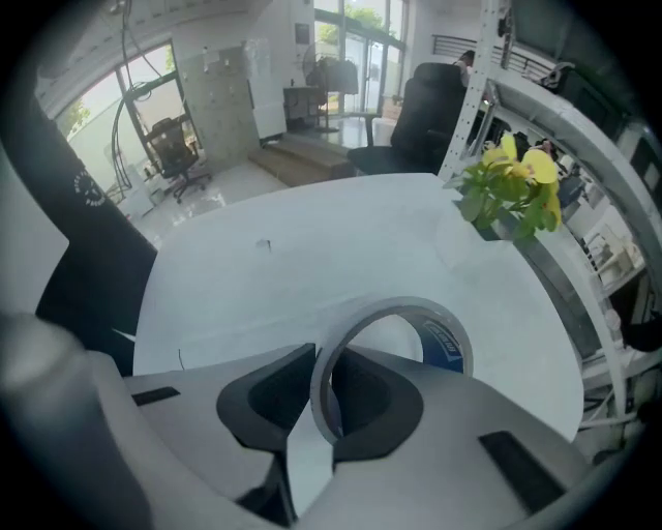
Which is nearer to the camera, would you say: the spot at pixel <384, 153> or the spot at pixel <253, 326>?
the spot at pixel <253, 326>
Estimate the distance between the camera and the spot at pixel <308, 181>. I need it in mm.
1364mm
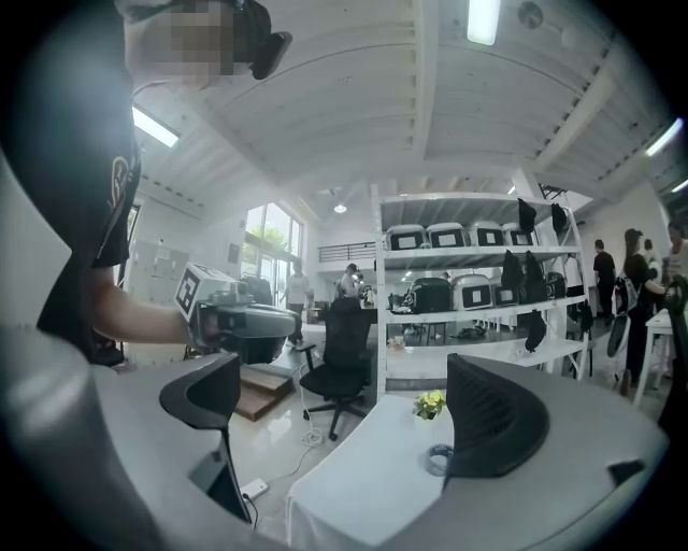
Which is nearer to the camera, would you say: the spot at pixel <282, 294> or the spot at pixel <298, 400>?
the spot at pixel <298, 400>
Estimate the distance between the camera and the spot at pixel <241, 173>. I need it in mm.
1749mm
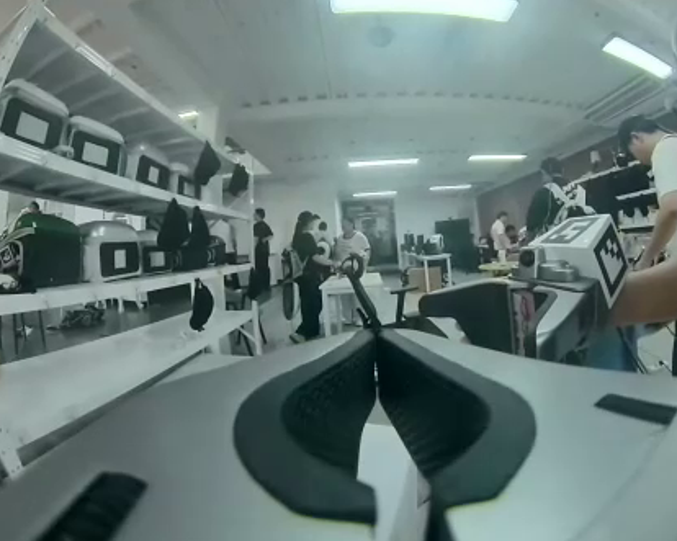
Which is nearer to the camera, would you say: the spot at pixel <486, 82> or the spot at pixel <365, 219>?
the spot at pixel <486, 82>
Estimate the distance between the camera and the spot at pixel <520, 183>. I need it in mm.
4107mm
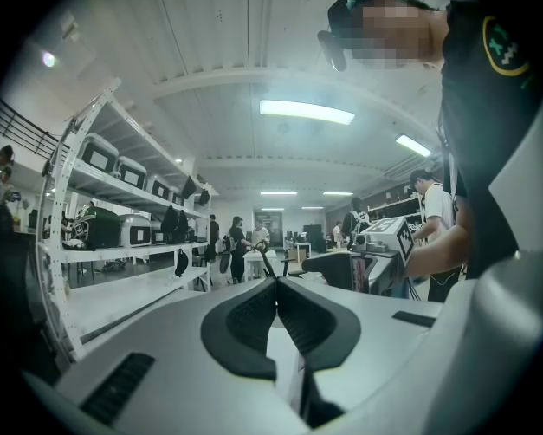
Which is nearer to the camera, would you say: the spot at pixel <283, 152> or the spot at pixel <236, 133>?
the spot at pixel <236, 133>
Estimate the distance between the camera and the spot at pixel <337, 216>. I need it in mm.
5411mm
